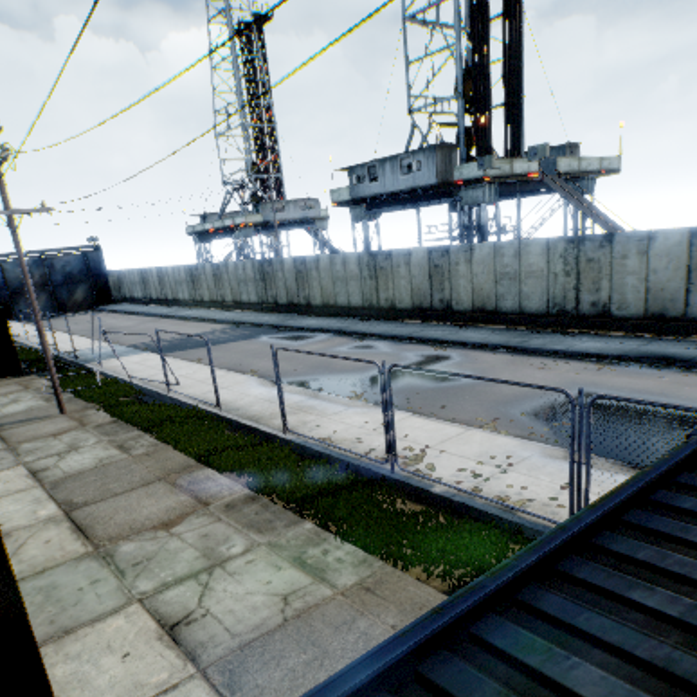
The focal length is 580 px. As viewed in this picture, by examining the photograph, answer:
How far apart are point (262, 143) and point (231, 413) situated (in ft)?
180

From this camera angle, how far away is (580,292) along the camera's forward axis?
21.8 meters

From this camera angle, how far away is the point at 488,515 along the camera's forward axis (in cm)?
894

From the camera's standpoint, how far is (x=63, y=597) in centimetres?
770

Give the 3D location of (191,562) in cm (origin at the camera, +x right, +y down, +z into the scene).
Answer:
(-236, 324, 828)

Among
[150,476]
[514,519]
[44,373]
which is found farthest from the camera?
[44,373]

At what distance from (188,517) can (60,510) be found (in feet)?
9.35

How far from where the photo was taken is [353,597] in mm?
7064

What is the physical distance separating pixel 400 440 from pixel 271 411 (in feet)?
15.2

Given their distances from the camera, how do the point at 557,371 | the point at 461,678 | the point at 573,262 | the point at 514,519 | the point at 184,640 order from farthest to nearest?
the point at 573,262
the point at 557,371
the point at 514,519
the point at 184,640
the point at 461,678

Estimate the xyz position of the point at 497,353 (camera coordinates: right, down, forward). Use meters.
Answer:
(5.27, 0.29, 20.64)

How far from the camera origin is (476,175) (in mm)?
30292

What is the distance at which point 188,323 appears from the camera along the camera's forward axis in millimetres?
39626

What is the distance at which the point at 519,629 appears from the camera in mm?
2140

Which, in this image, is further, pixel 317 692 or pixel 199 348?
pixel 199 348

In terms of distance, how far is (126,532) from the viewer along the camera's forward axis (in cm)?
948

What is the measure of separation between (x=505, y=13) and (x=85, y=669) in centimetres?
3833

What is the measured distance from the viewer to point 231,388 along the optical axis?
62.3 ft

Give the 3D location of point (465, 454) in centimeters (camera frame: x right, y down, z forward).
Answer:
(232, 216, 1135)

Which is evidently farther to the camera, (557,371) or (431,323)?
(431,323)

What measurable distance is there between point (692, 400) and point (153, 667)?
42.8 ft

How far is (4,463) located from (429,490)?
10614 millimetres

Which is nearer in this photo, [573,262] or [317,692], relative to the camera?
[317,692]
